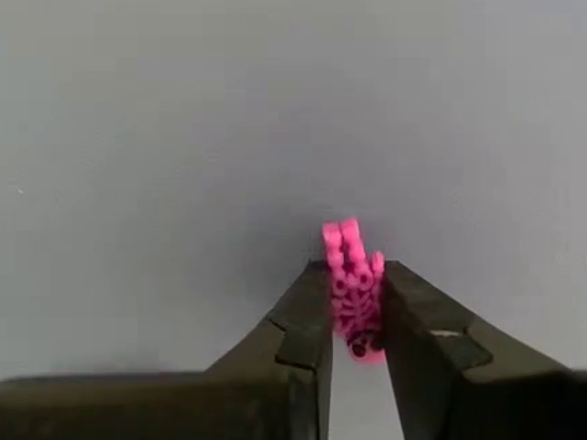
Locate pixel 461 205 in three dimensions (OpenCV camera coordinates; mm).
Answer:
(45, -4, 116)

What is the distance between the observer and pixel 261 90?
0.334 ft

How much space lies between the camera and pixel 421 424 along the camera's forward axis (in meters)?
0.076

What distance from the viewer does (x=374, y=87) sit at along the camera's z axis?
105mm

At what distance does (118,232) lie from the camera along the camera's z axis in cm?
10.5

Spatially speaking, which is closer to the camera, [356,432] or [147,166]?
[147,166]

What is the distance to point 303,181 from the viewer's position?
0.355 ft

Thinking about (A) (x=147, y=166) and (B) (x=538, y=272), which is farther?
(B) (x=538, y=272)

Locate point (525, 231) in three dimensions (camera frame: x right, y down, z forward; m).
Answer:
(0.064, 0.003, 0.120)

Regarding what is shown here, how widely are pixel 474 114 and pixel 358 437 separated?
0.096 m

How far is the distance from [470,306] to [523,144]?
47mm

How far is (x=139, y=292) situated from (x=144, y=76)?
2.00 inches

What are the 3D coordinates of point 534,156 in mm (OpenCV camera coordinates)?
(64, -17, 115)

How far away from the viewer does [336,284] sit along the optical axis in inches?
3.90

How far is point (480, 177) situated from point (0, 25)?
0.115 m

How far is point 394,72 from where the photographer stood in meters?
0.105

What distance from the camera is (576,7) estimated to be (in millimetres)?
107

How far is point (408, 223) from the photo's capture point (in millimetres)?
115

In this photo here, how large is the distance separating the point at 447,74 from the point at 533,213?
0.046 metres

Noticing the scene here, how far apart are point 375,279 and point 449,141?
0.134 ft
